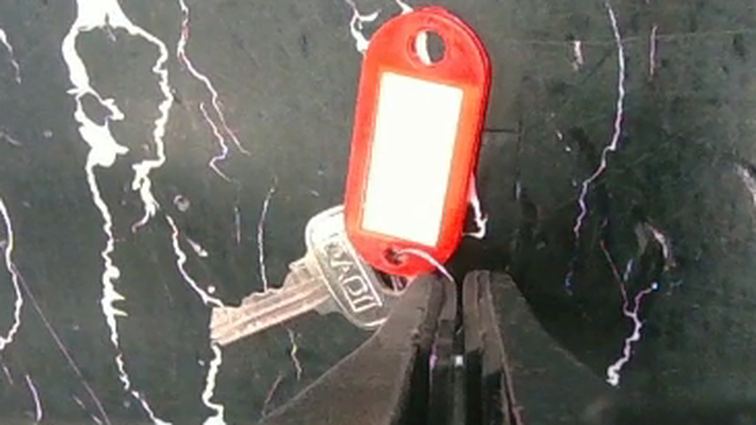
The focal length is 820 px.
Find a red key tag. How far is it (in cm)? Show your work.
Position in the image: (422, 104)
Edge pixels: (393, 274), (437, 7)
Apparent span = sqrt((437 - 393)^2 + (274 - 7)^2) = 271 px
True span: about 5.0 cm
Distance = focal length * true span / apparent span = 820 * 5.0 / 271 = 15.1 cm
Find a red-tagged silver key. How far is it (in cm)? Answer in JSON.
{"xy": [329, 279], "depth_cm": 16.2}
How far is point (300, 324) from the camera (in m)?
0.17
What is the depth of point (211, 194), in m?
0.16
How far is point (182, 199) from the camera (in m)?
0.16
